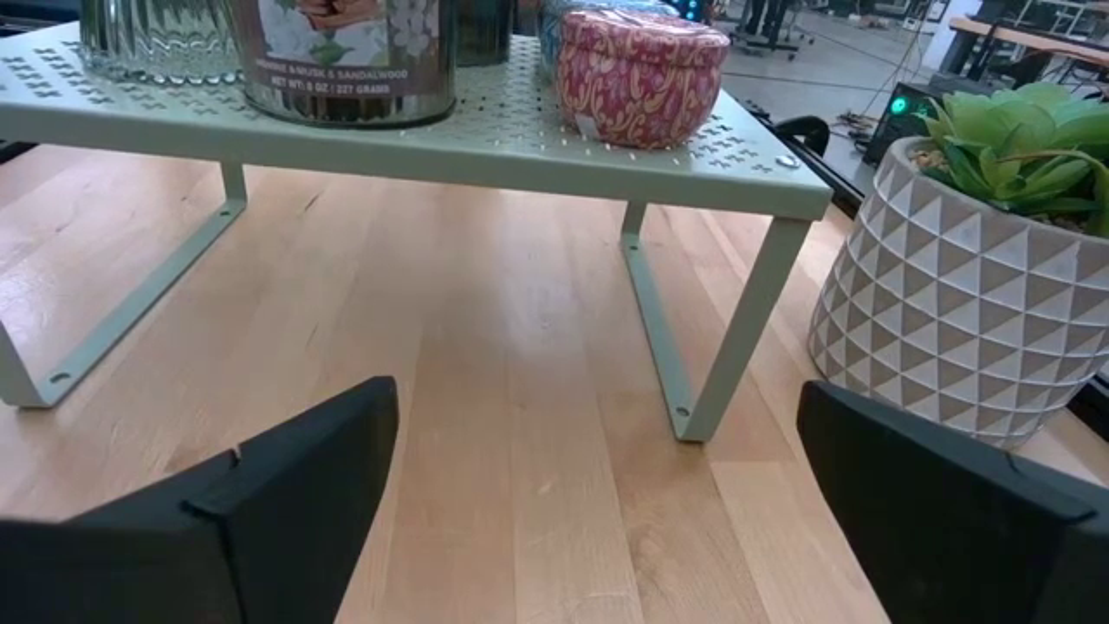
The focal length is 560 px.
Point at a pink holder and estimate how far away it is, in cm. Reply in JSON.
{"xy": [642, 59], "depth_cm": 18.4}
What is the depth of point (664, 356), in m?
0.323
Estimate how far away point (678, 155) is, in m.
0.203
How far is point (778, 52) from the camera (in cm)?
404.6
